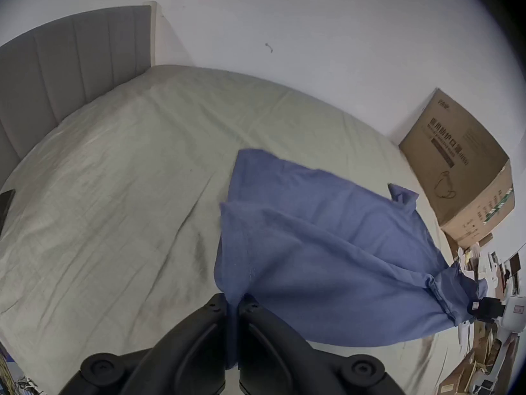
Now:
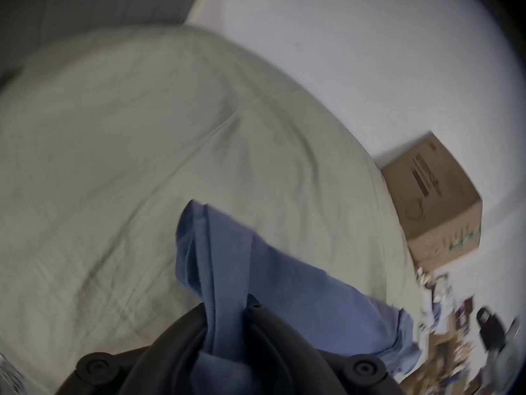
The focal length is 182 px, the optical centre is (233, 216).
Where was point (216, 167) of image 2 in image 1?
[192, 266]
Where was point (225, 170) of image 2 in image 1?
[202, 266]
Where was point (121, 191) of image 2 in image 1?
[120, 313]
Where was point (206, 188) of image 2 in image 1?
[186, 293]
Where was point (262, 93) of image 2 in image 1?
[241, 127]
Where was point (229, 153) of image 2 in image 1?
[204, 243]
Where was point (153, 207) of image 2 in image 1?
[146, 322]
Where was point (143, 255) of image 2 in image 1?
hidden
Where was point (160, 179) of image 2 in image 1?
[146, 296]
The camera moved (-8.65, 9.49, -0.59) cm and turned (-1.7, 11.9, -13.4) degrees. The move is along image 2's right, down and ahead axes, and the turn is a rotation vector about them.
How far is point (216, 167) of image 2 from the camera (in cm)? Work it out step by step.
Match in image 1: (192, 266)
Lens distortion: small
Without the rotation = (192, 266) rotated by (1.7, -11.9, 13.4) degrees = (139, 248)
Parallax in y = 248 − 167 = 81 px
Pixels from centre = 248 − 216 = 32 px
Depth = (focal length × move down − pixels from centre × move ahead) ÷ parallax = (182 × 9.49 − 32 × (-0.59)) ÷ 81 = (1727.18 − (-18.88)) ÷ 81 = 1746.06 ÷ 81 = 21.6 cm
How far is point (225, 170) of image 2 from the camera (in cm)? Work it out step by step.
Match in image 1: (202, 266)
Lens distortion: small
Without the rotation = (202, 266) rotated by (1.7, -11.9, 13.4) degrees = (151, 250)
Parallax in y = 250 − 170 = 80 px
Pixels from centre = 250 − 216 = 34 px
Depth = (focal length × move down − pixels from centre × move ahead) ÷ parallax = (182 × 9.49 − 34 × (-0.59)) ÷ 80 = (1727.18 − (-20.06)) ÷ 80 = 1747.24 ÷ 80 = 21.8 cm
